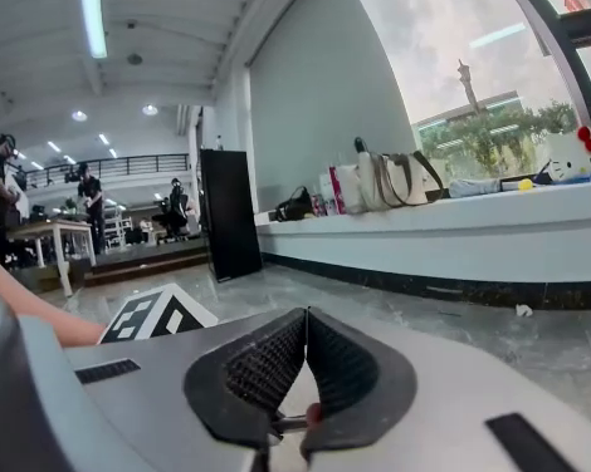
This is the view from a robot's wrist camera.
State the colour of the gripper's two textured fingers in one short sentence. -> The gripper's fingers are black.
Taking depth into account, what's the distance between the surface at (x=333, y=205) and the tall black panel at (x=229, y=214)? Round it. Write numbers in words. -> Eighty-four centimetres
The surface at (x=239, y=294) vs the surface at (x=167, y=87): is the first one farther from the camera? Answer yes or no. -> No
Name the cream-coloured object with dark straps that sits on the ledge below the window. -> It is a handbag.
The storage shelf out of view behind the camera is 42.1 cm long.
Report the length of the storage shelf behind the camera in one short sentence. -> The storage shelf is 42.1 cm long.
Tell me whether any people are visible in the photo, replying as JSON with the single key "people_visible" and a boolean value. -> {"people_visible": true}
